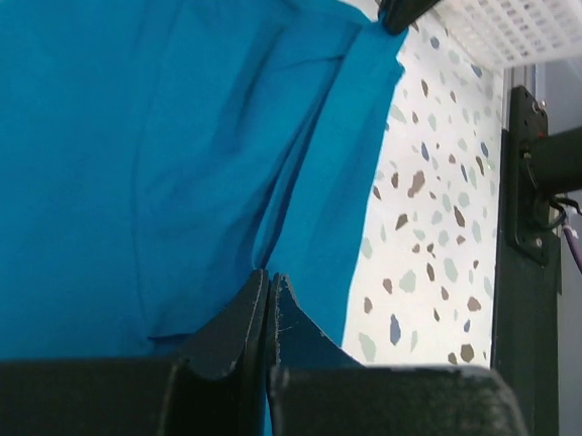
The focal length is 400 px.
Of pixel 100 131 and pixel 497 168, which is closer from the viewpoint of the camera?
pixel 100 131

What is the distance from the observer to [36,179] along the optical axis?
0.494 ft

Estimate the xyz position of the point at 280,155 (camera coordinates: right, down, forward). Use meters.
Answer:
(-0.006, -0.035, 0.221)

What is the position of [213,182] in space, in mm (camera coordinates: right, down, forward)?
(-38, -18, 194)

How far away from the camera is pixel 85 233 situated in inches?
6.25

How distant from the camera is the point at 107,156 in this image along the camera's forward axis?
16.9cm

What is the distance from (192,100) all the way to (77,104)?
0.05 meters

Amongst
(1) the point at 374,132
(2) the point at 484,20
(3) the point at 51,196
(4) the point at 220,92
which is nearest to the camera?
(3) the point at 51,196

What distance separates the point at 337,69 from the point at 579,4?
0.21m

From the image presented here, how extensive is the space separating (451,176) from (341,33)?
0.16 m

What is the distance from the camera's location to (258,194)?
0.21 meters

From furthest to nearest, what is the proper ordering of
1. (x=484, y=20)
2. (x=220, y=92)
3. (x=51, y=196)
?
(x=484, y=20) > (x=220, y=92) > (x=51, y=196)

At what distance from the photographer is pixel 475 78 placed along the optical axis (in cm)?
40.4

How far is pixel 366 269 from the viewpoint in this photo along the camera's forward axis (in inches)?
10.24

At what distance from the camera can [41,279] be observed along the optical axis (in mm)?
147

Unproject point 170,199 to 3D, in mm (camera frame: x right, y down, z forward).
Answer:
(-56, -9, 183)

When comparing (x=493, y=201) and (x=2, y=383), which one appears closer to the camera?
(x=2, y=383)

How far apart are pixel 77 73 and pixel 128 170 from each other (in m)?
0.04

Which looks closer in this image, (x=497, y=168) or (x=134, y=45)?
(x=134, y=45)

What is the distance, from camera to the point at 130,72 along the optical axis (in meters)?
0.18

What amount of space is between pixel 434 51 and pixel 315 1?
15.3 cm

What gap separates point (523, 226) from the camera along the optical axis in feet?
1.26

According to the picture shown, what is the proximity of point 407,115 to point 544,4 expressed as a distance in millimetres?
145
